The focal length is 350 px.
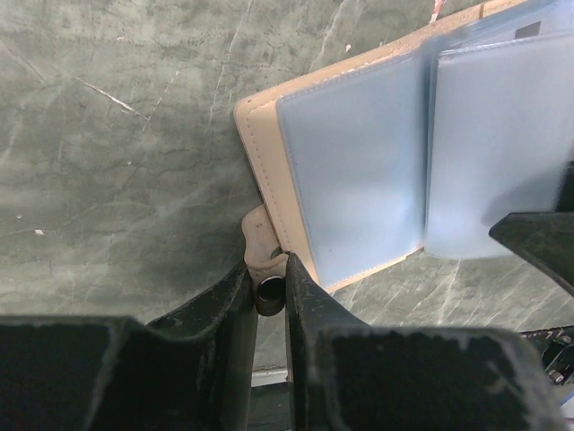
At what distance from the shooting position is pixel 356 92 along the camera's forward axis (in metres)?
0.123

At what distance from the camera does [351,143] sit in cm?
13.3

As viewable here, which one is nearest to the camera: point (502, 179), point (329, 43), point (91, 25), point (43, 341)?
point (43, 341)

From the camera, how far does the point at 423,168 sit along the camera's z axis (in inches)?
5.88

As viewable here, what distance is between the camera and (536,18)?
13.1 centimetres

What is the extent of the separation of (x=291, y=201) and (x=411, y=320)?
13.3 centimetres

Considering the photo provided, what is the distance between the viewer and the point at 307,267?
15.9cm

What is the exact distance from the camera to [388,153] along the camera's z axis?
0.140 m

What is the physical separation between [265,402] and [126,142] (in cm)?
16.7

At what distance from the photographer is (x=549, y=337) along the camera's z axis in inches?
12.38

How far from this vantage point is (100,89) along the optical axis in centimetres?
10.2

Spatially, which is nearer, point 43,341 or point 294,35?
point 43,341

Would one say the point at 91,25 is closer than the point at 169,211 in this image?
Yes

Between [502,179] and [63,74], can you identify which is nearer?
[63,74]

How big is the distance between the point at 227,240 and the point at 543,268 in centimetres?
12.6

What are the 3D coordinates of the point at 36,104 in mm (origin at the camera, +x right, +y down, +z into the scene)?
(-70, -32, 98)

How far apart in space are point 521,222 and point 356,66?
0.087 meters

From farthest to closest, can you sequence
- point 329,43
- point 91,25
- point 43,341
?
1. point 329,43
2. point 91,25
3. point 43,341

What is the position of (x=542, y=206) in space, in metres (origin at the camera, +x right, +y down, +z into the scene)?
(0.108, -0.005, 0.147)

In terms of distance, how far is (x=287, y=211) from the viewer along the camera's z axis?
0.458 feet

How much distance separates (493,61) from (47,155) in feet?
0.478

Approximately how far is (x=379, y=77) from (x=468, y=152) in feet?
0.152

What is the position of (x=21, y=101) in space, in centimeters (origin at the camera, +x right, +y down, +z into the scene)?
(-7.3, -3.2, 9.6)
